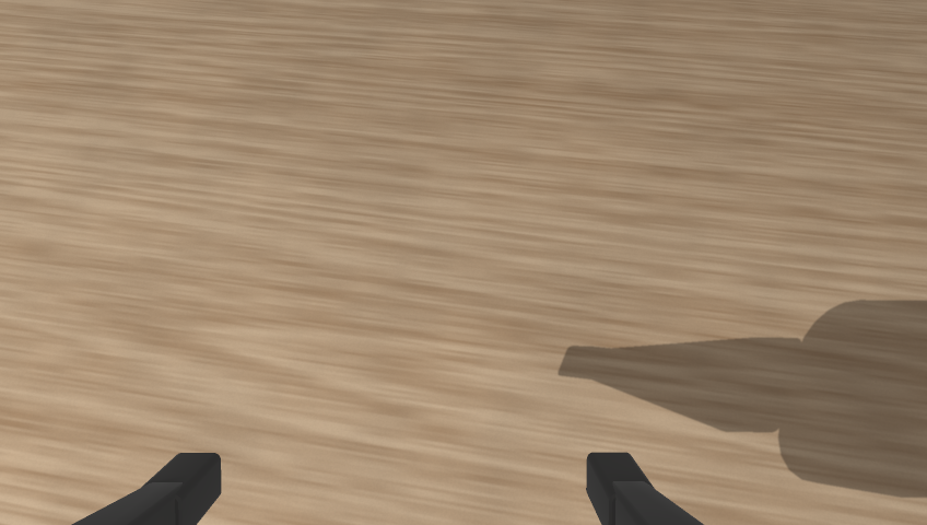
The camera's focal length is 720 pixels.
How far apart sideways are the gripper tips and the spot at [668, 453], and in what direction? Measure in m.

Right 0.094 m

Which is nearer the fingertip pads, the spot at [517, 96] or the spot at [489, 381]?

The spot at [489, 381]

If the hand keeps moving straight where it points, how far until the fingertips are level with the spot at [668, 453]? Measure in m.

Roughly 0.123 m

